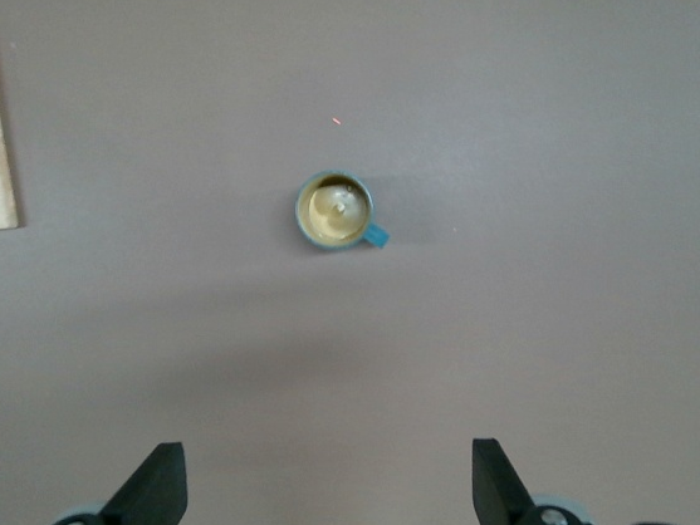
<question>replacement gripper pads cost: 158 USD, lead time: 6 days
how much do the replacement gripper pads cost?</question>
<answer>The replacement gripper pads cost 158 USD.</answer>
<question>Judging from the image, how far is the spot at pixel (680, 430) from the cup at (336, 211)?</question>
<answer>~532 millimeters.</answer>
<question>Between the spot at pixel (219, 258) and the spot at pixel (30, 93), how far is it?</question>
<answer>~307 millimeters.</answer>
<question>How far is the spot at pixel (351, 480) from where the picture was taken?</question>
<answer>~643 millimeters.</answer>
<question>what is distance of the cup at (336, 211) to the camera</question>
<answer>~608 millimeters.</answer>
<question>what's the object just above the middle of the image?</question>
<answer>a blue mug</answer>
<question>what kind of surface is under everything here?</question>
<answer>a plain, smooth grey surface</answer>
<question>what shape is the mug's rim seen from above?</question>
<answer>The rim is round.</answer>
